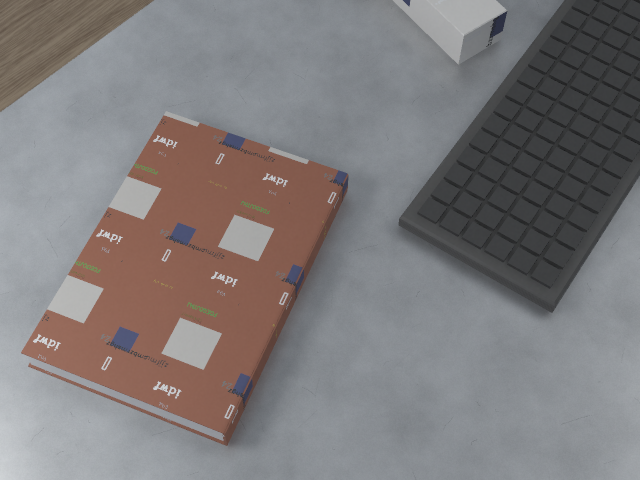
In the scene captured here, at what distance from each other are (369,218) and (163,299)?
0.169 m

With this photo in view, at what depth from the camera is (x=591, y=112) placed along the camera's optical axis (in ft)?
2.802

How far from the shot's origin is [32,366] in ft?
2.476

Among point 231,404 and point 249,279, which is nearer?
point 231,404

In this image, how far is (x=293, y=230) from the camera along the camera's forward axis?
78.8 cm

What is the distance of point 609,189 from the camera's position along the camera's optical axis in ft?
2.681

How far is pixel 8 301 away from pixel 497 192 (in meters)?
0.366

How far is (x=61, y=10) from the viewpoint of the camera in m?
1.863

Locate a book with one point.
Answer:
[189,276]

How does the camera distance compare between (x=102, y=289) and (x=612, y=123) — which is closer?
(x=102, y=289)

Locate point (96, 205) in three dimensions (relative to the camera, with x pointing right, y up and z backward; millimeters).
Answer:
(-169, 26, -824)

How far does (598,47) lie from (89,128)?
1.363 ft

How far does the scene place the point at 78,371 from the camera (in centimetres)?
72.9

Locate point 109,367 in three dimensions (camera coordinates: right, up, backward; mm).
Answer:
(-141, -86, -731)

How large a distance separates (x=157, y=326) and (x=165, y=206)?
97mm

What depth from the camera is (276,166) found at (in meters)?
0.817

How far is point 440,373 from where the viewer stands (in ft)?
2.485

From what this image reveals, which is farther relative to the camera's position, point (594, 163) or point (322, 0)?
point (322, 0)
